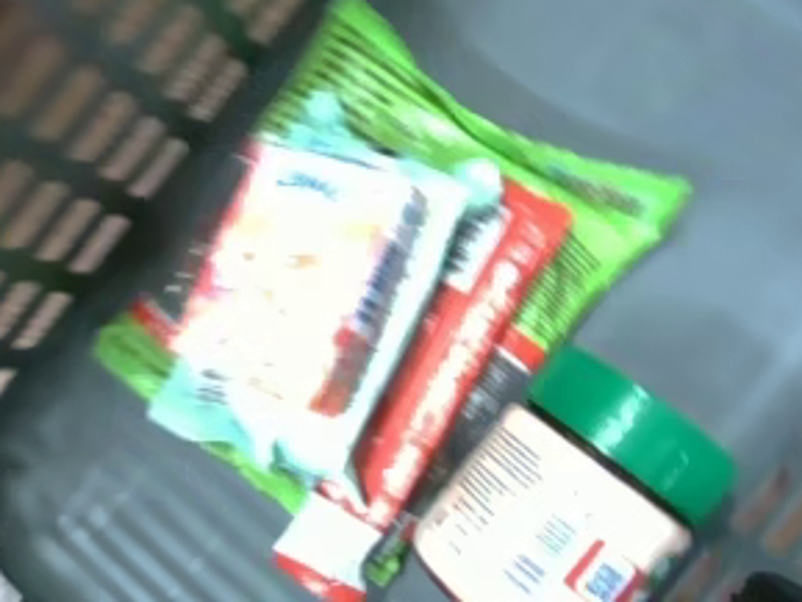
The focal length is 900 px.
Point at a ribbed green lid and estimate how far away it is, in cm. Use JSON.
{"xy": [639, 431], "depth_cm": 25.7}
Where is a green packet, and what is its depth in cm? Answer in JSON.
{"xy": [403, 112], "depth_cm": 32.2}
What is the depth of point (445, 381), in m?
0.298
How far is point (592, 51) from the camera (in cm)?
33.2
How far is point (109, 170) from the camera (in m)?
0.307
